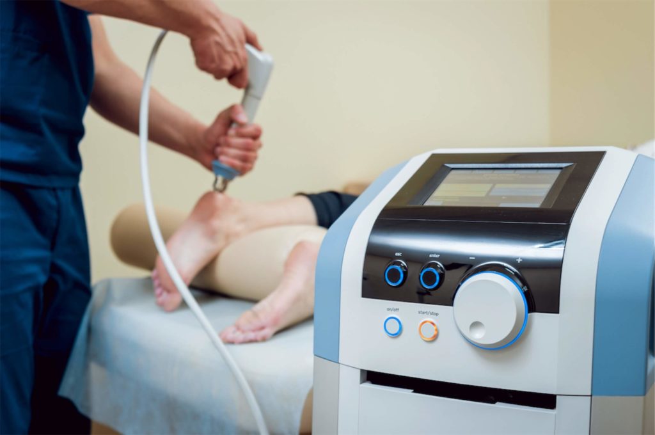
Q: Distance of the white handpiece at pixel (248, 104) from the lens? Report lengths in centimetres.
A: 165.9 centimetres
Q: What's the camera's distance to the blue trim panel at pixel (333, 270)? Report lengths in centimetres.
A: 89.3 centimetres
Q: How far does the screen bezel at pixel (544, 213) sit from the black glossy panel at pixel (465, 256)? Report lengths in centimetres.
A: 8.3 centimetres
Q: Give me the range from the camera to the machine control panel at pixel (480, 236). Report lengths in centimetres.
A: 83.7 centimetres
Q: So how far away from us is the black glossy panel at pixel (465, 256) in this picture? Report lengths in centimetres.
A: 83.4 centimetres
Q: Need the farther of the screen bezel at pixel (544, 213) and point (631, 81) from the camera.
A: Point (631, 81)
